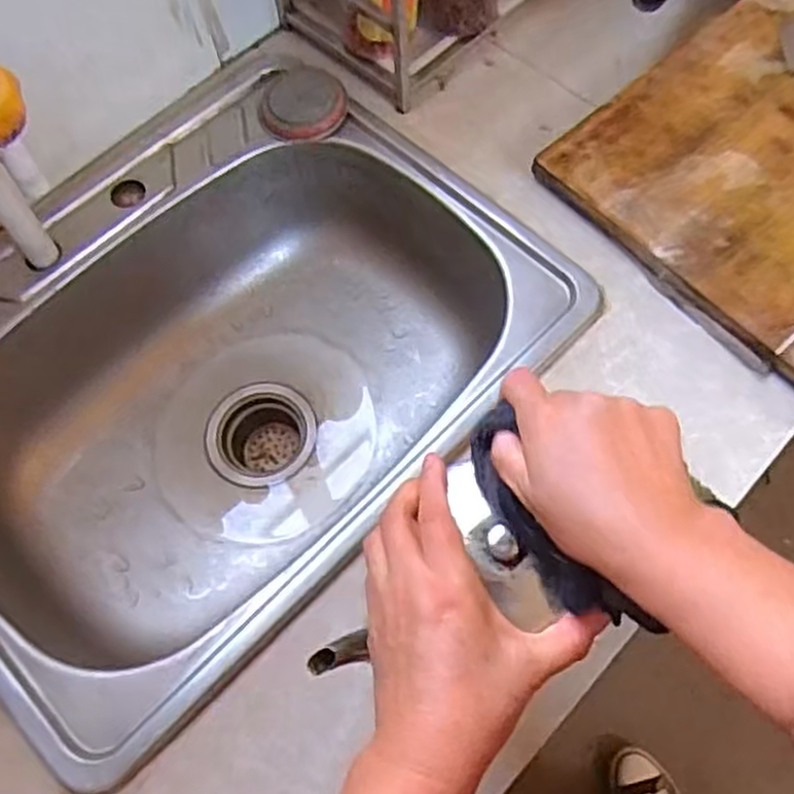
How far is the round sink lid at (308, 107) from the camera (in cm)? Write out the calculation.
Opposite edges: (259, 102), (348, 102)
Physical size ≈ 8.4 cm
Apparent size = 348 − 259 = 89 px
Focal length ≈ 760 px
Distance = focal length × physical size ÷ apparent size = 760 × 8.4 ÷ 89 = 71.7 cm
